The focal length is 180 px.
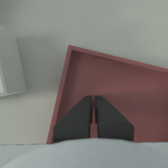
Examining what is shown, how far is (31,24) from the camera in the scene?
0.167m

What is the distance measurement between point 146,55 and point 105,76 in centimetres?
4.5

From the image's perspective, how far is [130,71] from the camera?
0.167 meters

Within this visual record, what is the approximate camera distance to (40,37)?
167mm

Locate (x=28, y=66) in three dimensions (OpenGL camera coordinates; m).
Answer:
(-0.049, 0.016, -0.166)

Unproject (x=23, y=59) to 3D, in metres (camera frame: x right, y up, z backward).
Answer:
(-0.054, 0.022, -0.166)

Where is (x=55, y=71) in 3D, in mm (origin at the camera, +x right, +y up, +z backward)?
(-26, 11, -167)

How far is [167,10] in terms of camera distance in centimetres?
17.2

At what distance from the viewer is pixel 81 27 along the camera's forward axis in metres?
0.169

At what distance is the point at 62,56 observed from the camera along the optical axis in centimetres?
16.8

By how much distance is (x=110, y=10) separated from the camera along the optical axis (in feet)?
0.558

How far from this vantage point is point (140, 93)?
16.8 centimetres

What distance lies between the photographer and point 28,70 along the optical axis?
0.546 feet
